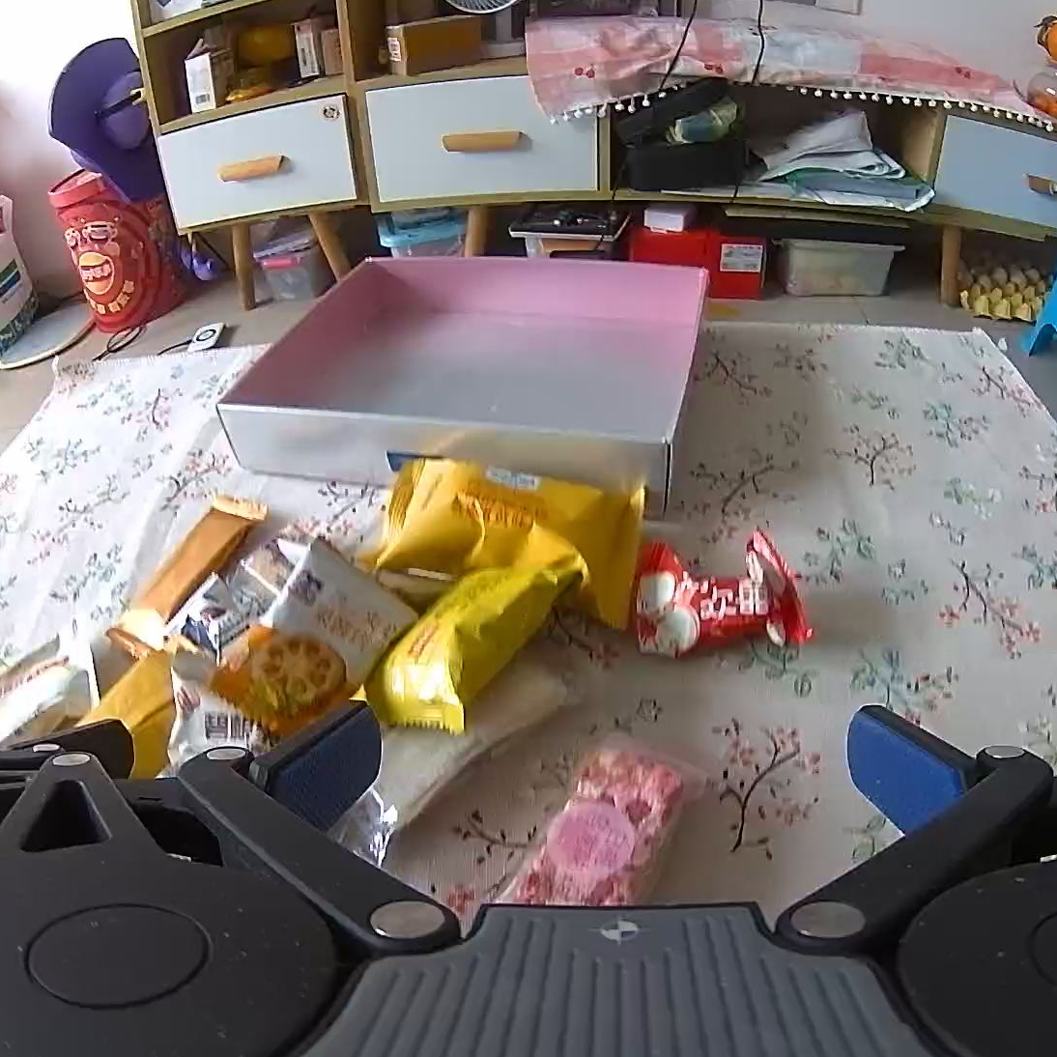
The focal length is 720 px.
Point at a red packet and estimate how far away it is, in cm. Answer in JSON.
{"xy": [717, 600], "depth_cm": 27.0}
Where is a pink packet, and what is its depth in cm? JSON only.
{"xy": [606, 822], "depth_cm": 20.9}
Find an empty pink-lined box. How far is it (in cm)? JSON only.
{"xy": [475, 349], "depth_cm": 44.5}
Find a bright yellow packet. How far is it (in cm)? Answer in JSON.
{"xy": [475, 629], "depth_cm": 23.4}
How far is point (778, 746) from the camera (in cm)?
25.5
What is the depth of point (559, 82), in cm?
88.2
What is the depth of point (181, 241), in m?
1.139
